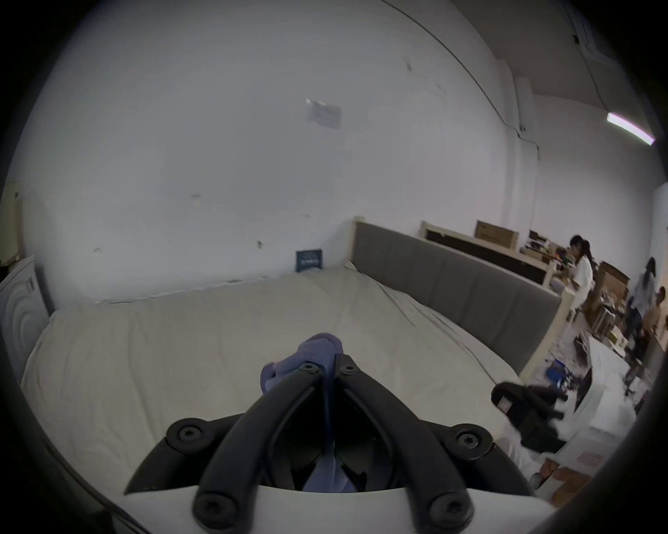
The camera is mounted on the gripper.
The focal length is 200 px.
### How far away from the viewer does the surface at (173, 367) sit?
about 15.7 in

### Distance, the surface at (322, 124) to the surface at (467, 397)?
about 55.4 in

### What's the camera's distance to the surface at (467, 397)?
about 16.0 in

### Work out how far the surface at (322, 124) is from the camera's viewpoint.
about 37.9 in

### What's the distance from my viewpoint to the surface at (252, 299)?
about 32.6 in

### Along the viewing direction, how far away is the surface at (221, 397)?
about 14.6 in

